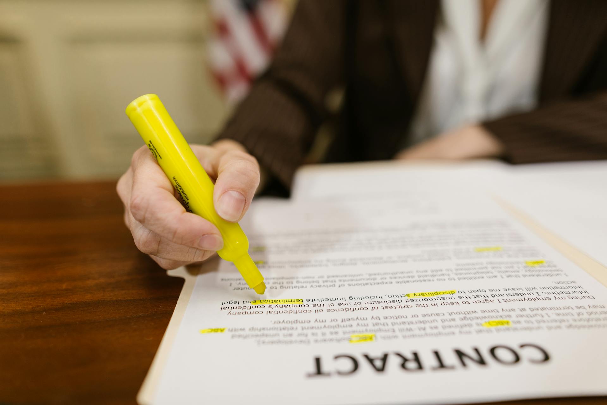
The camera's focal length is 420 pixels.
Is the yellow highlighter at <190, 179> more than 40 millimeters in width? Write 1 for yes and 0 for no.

0

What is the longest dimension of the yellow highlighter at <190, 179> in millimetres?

about 118 millimeters

